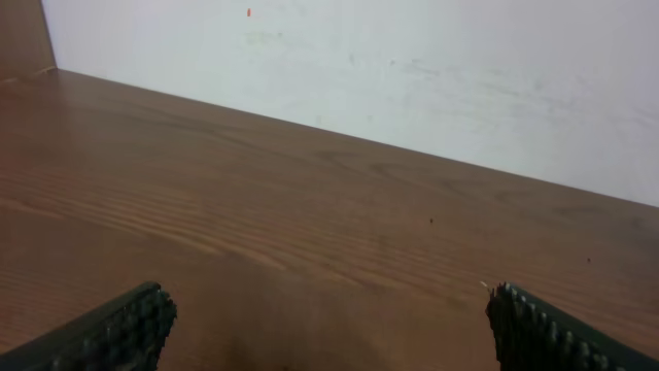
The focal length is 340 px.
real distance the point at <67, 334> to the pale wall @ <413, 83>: 565 mm
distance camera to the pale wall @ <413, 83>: 559 mm
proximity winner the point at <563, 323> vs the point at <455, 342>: the point at <563, 323>
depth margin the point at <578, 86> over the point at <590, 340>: 468 mm
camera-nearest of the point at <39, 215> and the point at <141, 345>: the point at <141, 345>
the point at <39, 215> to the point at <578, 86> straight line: 732 mm
